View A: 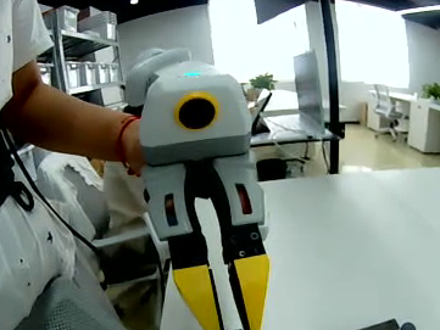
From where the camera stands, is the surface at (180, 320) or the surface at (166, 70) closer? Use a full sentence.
Weighing the surface at (180, 320) against the surface at (166, 70) for camera distance, the nearer is the surface at (166, 70).
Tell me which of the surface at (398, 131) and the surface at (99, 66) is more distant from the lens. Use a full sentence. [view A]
Of the pair the surface at (398, 131) and the surface at (99, 66), the one farther out is the surface at (398, 131).
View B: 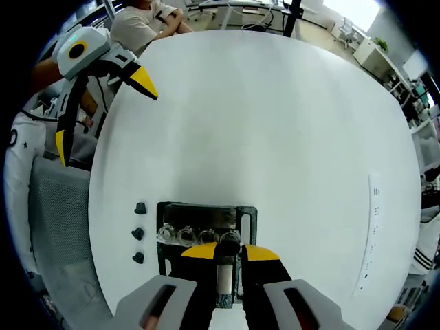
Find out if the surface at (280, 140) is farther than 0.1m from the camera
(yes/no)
yes
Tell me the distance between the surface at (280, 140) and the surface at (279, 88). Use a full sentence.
A string stretched from the surface at (280, 140) to the surface at (279, 88) would measure 0.12m.
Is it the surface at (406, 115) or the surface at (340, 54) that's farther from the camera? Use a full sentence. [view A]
Of the pair the surface at (406, 115) and the surface at (340, 54), the one farther out is the surface at (340, 54).
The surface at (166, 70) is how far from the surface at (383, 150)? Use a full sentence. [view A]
The actual distance between the surface at (383, 150) and the surface at (166, 70) is close to 3.59m.
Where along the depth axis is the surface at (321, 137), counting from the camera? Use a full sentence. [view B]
Looking through the camera, the surface at (321, 137) is about 0.21m away.
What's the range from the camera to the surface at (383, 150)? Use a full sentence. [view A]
Seen from the camera, the surface at (383, 150) lies at a depth of 2.99m.
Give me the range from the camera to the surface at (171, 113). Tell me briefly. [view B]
The depth at the surface at (171, 113) is 0.22m.
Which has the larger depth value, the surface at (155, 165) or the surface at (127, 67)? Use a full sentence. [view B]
Of the surface at (155, 165) and the surface at (127, 67), the one with the larger depth is the surface at (155, 165).
